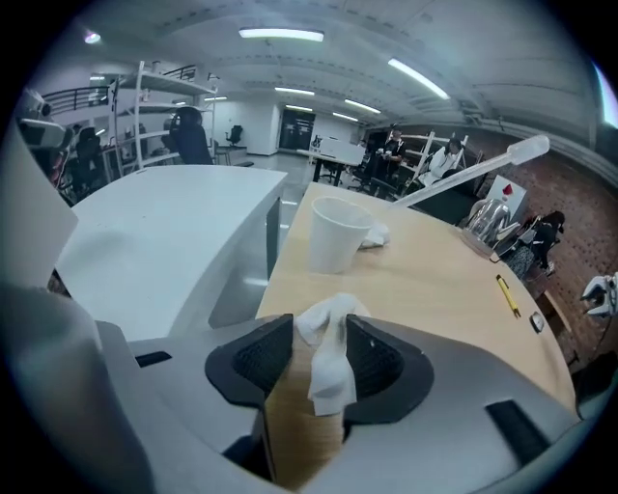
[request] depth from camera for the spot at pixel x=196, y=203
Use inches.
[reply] about 8.5 inches
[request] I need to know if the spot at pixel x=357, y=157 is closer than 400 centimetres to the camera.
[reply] yes
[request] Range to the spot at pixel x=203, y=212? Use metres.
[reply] about 0.195 metres
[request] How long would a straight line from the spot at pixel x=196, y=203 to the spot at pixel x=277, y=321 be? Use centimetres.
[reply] about 26.2 centimetres
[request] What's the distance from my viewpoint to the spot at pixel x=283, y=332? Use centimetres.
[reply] about 9.2 centimetres
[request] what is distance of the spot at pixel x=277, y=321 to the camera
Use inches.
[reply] about 3.7 inches
